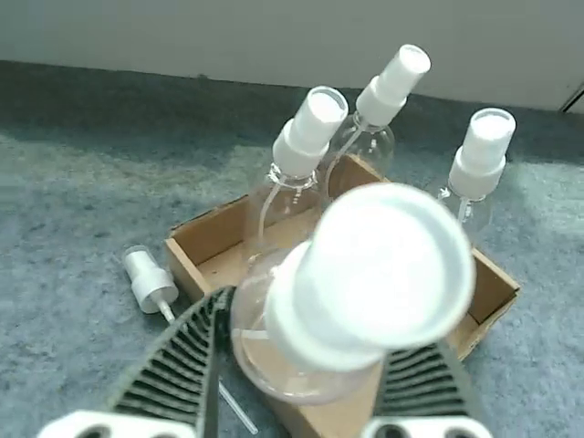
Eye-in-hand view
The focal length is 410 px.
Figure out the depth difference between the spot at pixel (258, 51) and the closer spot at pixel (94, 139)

Approx. 2.5 inches

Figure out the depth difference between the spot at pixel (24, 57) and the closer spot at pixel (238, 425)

Approx. 7.0 inches

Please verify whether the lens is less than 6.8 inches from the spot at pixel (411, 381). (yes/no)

Yes

